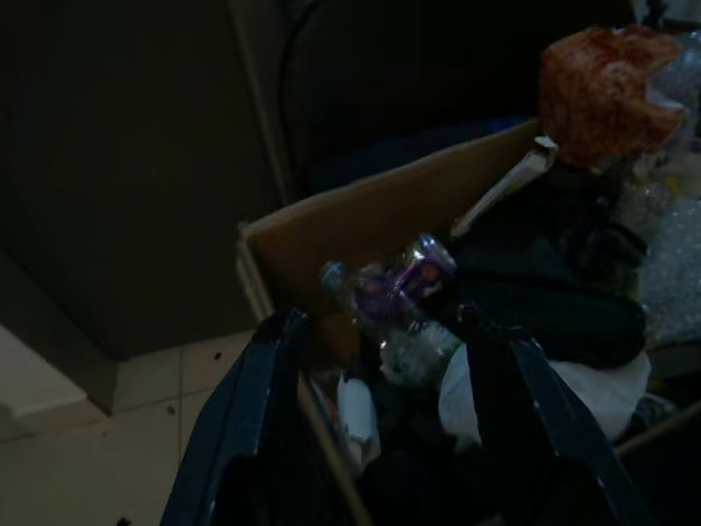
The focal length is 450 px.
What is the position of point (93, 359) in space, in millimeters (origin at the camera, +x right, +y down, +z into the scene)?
(-536, 201, 948)

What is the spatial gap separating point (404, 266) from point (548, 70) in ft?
0.84

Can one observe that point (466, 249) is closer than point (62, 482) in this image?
Yes

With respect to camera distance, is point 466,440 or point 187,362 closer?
point 466,440

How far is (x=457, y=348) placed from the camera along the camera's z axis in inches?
13.97

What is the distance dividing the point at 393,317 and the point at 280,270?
13.6cm

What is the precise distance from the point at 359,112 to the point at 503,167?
17.3 centimetres

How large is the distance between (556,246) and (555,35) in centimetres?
24.6

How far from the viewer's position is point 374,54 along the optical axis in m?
0.48

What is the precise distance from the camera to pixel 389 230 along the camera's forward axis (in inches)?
19.52

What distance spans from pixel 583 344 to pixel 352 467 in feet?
0.59

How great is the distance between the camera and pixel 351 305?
0.41m

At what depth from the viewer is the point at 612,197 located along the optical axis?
444 millimetres

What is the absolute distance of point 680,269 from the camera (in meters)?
0.34

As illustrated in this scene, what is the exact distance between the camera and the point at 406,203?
48.7cm

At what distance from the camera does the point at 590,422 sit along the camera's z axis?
0.239 feet

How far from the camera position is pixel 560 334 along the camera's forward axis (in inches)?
12.75

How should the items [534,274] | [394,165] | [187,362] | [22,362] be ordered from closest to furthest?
[534,274]
[394,165]
[22,362]
[187,362]

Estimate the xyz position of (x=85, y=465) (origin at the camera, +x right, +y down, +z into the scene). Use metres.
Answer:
(-0.521, 0.399, 0.896)

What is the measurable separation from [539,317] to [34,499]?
99.4 cm

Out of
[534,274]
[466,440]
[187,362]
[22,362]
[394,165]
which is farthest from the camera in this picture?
[187,362]

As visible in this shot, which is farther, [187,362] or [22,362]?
[187,362]

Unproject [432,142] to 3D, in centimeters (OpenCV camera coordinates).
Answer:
(9.4, -13.8, 51.8)
